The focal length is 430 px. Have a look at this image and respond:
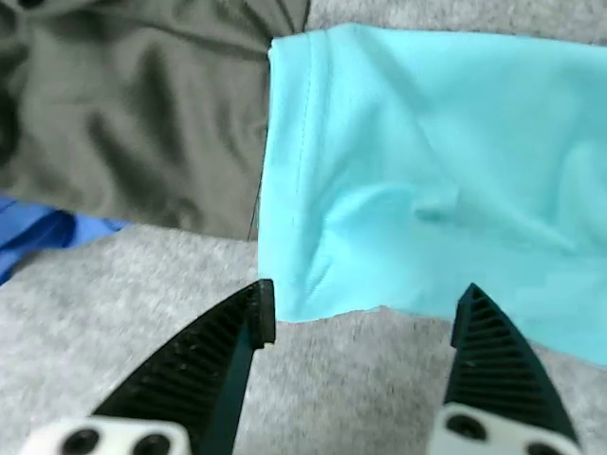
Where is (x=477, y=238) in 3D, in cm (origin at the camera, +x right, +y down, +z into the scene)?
(8.1, 0.7, 19.0)

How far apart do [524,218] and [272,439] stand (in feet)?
0.55

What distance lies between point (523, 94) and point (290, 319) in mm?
134

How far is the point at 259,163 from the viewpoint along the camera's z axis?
0.17 meters

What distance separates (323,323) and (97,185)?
0.12m

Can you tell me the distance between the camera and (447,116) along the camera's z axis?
0.17m

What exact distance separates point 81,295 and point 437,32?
7.43 inches

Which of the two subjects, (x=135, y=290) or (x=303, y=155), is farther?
(x=135, y=290)

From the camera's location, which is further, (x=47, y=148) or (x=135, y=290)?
(x=135, y=290)

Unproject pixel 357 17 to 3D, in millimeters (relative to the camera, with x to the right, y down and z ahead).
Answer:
(24, -76, 162)

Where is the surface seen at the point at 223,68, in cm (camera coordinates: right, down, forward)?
(-2.6, -5.7, 16.1)

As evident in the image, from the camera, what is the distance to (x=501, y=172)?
18.1cm

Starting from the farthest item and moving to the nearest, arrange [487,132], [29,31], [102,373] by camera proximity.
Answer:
[102,373] > [487,132] > [29,31]

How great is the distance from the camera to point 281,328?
20.9 cm

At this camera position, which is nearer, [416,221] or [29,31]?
[29,31]

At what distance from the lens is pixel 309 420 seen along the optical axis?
22.9 cm

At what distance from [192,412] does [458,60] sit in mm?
155

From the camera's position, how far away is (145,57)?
154mm

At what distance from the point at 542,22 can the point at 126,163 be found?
0.17 metres

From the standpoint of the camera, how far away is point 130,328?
20.7cm

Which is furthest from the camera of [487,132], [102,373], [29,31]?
[102,373]

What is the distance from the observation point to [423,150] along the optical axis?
0.18 meters

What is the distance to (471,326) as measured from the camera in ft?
0.36
